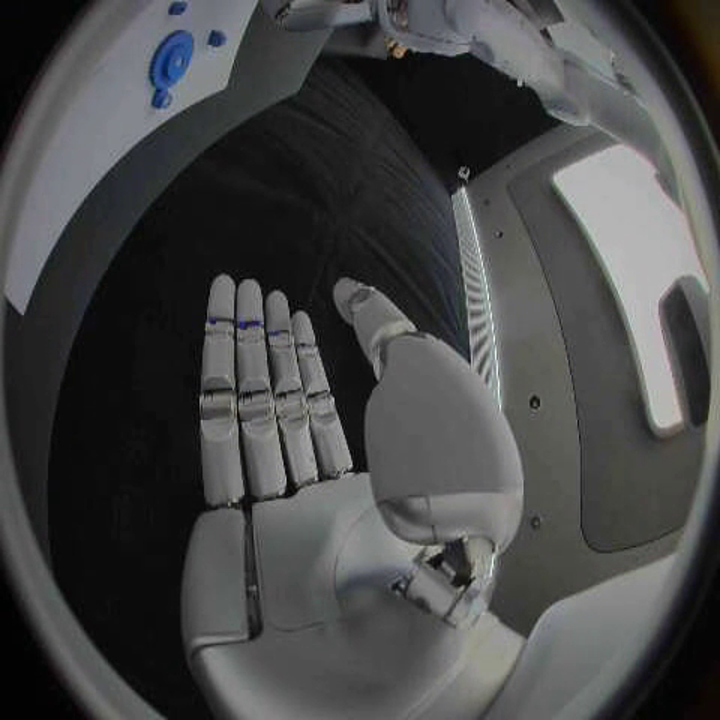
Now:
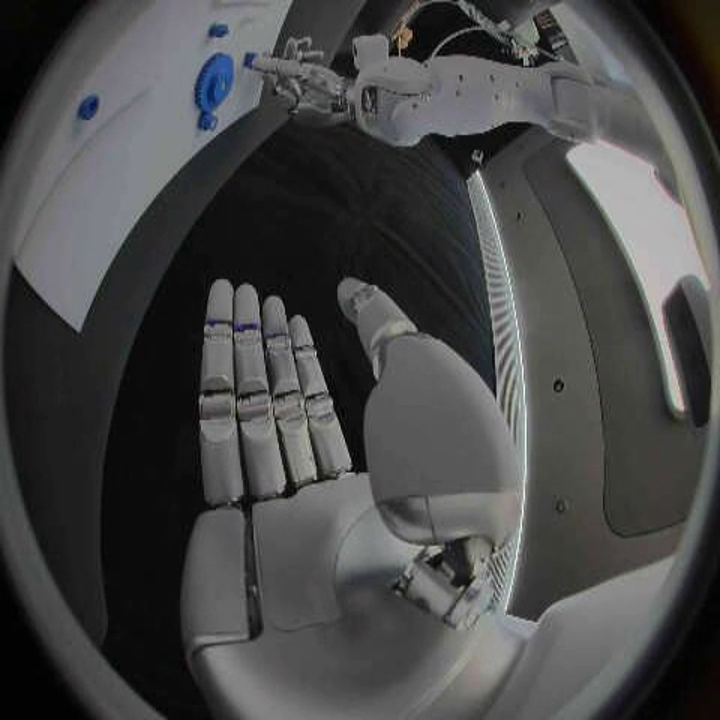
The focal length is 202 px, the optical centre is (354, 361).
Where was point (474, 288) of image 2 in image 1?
[453, 302]
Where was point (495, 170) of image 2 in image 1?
[480, 187]
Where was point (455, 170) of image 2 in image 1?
[440, 184]
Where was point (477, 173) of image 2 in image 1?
[463, 189]
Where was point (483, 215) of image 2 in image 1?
[466, 230]
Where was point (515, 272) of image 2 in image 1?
[494, 288]
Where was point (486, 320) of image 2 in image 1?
[464, 335]
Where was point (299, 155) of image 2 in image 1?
[280, 151]
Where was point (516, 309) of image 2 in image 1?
[494, 325]
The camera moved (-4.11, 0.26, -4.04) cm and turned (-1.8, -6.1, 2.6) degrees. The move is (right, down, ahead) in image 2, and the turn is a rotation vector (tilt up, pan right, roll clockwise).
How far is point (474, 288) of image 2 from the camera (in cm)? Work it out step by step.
Match in image 1: (453, 302)
Lens distortion: too large to triangulate
Depth ≈ 133.9 cm
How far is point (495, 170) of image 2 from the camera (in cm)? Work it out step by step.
Match in image 1: (480, 187)
Lens distortion: too large to triangulate
Depth ≈ 174.3 cm
